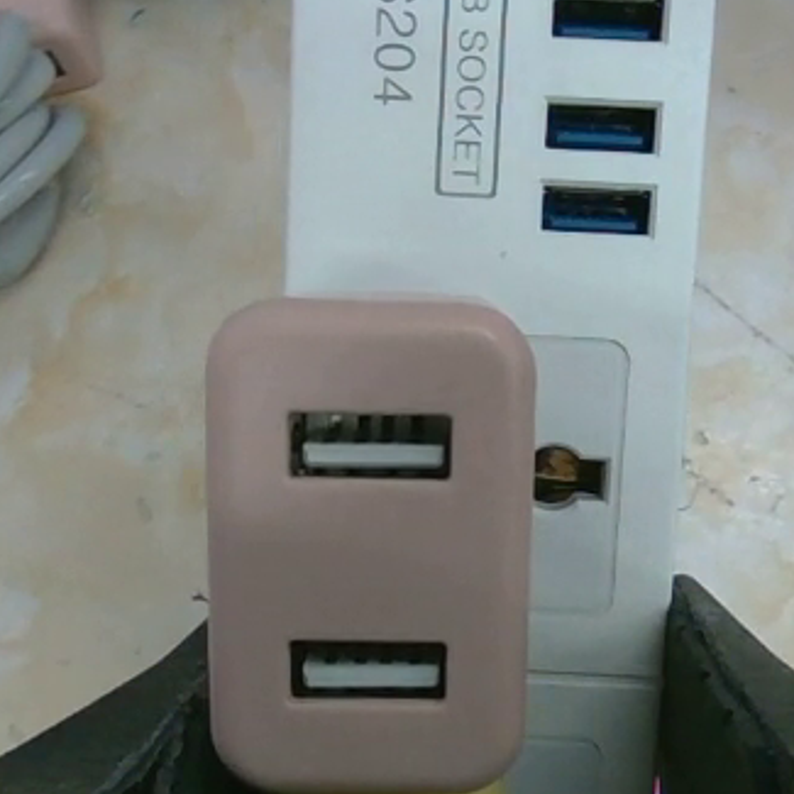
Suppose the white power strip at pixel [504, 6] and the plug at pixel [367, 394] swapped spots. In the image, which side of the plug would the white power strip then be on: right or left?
Left.
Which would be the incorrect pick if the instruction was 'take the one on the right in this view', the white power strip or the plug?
The plug.
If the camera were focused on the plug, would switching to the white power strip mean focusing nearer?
No.
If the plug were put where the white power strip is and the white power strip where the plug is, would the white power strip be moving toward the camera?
Yes.
